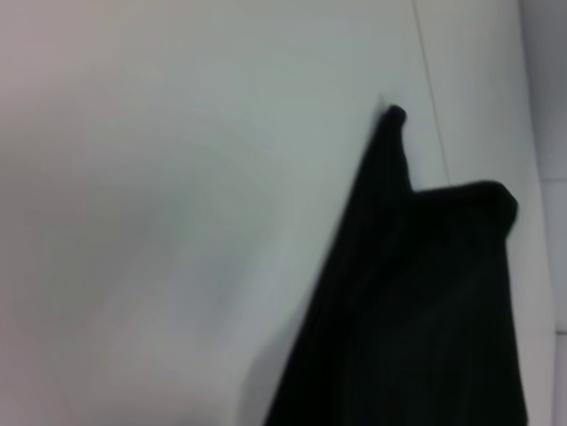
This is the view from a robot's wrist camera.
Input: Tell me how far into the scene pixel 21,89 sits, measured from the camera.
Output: It's roughly 12.3 cm from the lens.
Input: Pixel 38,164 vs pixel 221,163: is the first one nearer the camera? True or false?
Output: true
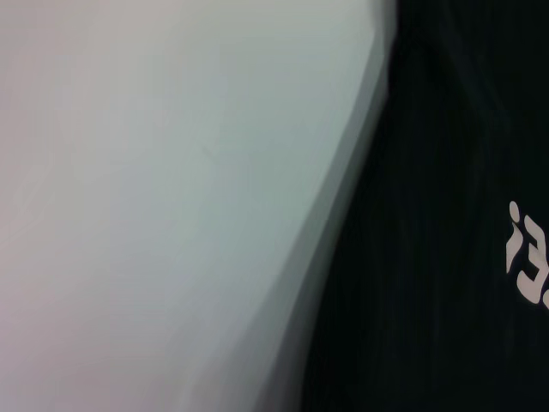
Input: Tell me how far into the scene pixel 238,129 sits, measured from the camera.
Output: It's roughly 18.2 cm from the lens.
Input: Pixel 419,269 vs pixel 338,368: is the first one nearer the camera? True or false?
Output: false
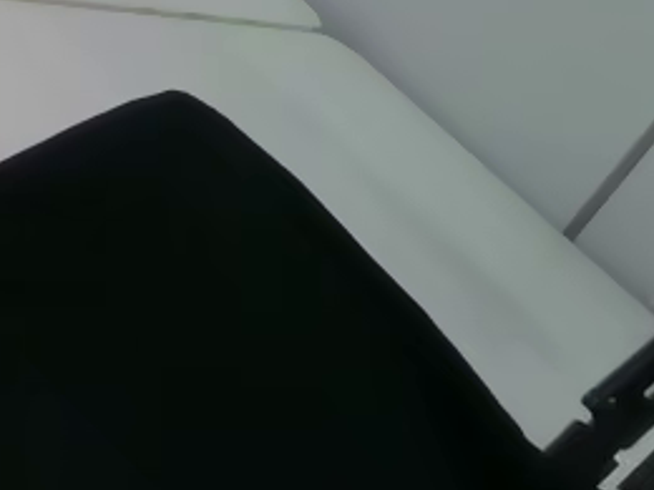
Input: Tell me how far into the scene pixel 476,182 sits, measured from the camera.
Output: It's roughly 89.5 cm from the lens.
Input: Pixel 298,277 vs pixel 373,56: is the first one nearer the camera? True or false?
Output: true
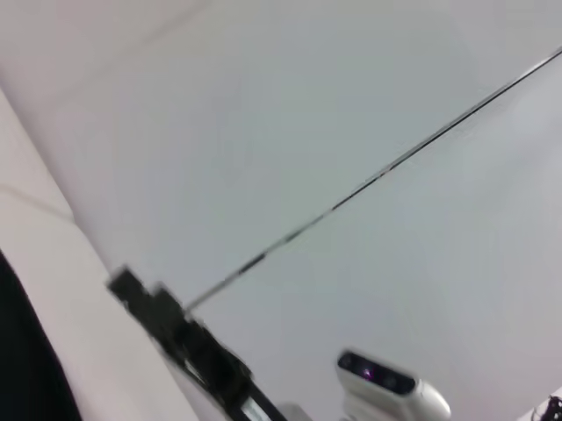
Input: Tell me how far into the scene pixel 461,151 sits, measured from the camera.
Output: It's roughly 76.3 cm from the lens.
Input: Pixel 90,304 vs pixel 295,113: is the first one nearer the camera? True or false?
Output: true
